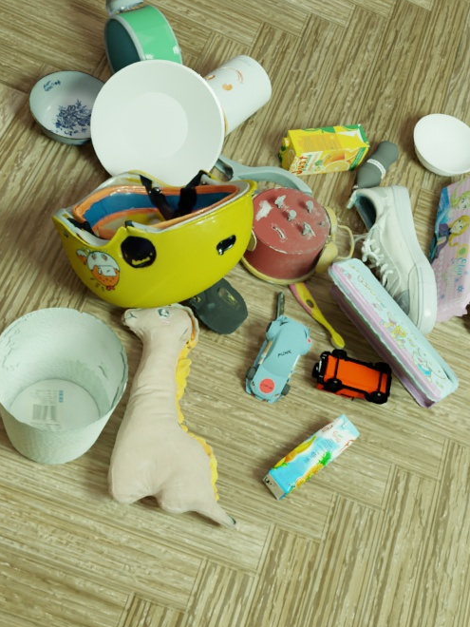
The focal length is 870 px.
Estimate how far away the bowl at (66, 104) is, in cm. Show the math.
Opposite edges: (30, 92), (99, 92)
Actual size ≈ 9.3 cm
Apparent size = 99 − 30 = 69 px
Distance = focal length × actual size ÷ apparent size = 870 × 9.3 ÷ 69 = 117.3 cm
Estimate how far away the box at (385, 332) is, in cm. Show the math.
Opposite edges: (333, 263), (444, 397)
Actual size ≈ 22.2 cm
Apparent size = √((444 − 333)² + (397 − 263)²) = 174 px
Distance = focal length × actual size ÷ apparent size = 870 × 22.2 ÷ 174 = 111.0 cm
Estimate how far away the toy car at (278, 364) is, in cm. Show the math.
Opposite edges: (296, 320), (259, 399)
Actual size ≈ 10.8 cm
Apparent size = √((296 − 259)² + (399 − 320)²) = 87 px
Distance = focal length × actual size ÷ apparent size = 870 × 10.8 ÷ 87 = 108.0 cm
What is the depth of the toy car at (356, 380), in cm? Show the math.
Opposite edges: (314, 363), (390, 387)
Actual size ≈ 10.1 cm
Apparent size = √((390 − 314)² + (387 − 363)²) = 80 px
Distance = focal length × actual size ÷ apparent size = 870 × 10.1 ÷ 80 = 109.8 cm
